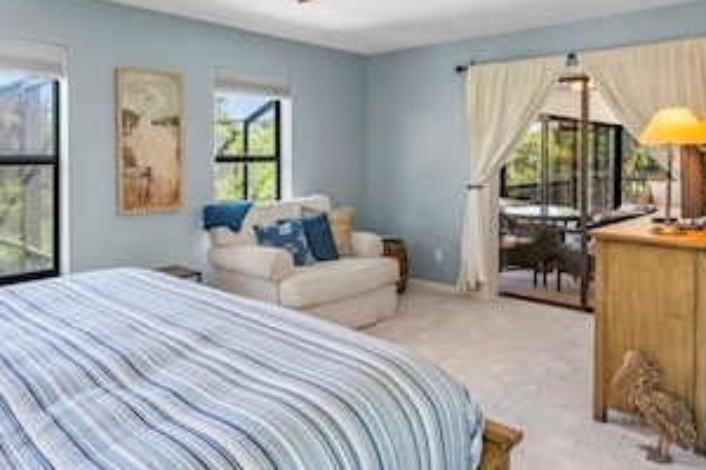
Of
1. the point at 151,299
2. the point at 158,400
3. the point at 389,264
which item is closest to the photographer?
the point at 158,400

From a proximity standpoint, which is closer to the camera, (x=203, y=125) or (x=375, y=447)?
(x=375, y=447)

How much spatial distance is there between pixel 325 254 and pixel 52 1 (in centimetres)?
282

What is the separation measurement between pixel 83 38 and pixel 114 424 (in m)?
3.05

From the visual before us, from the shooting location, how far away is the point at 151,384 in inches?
61.0

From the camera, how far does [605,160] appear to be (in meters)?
6.58

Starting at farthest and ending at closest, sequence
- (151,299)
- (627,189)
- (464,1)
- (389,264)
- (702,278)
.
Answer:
(627,189)
(389,264)
(464,1)
(702,278)
(151,299)

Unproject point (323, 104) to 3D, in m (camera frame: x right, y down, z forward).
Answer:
(-0.35, -1.34, 5.58)

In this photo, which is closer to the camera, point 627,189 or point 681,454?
point 681,454

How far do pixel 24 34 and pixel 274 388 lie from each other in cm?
297

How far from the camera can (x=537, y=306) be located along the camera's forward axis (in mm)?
5476

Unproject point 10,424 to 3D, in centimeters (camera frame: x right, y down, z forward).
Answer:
(-84, 46, 131)

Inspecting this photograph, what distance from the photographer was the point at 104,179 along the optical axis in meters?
3.72

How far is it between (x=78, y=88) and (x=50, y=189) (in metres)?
0.73

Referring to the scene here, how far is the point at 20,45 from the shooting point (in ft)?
10.2

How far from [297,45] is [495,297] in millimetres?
2989

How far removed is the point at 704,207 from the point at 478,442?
222 cm

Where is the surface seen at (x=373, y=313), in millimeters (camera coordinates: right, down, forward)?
(86, 585, 4721)

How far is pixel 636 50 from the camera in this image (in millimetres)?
4616

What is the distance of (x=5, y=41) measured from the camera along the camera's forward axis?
3.03 m

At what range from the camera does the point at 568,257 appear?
583cm

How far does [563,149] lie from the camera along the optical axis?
6.44 meters

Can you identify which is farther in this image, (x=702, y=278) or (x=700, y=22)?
(x=700, y=22)
